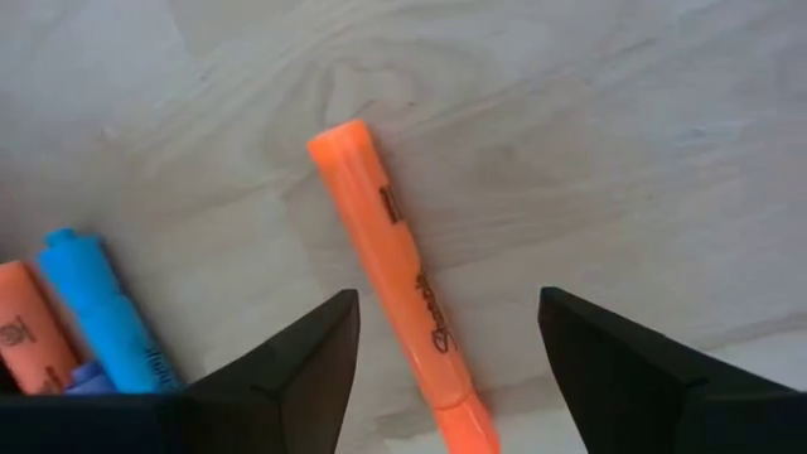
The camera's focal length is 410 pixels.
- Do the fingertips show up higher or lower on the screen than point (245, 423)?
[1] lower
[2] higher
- [2] higher
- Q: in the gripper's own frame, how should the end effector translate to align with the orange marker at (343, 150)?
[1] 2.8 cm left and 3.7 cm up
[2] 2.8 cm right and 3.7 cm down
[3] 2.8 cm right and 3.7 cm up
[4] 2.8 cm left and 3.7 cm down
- [1] 2.8 cm left and 3.7 cm up
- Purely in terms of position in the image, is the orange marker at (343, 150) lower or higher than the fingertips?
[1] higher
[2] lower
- [1] higher
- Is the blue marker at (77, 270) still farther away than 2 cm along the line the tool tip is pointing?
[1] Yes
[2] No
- [1] Yes
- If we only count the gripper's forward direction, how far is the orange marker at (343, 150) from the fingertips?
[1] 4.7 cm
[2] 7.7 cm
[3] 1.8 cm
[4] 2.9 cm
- [3] 1.8 cm
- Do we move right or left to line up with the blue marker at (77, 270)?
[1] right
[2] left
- [2] left
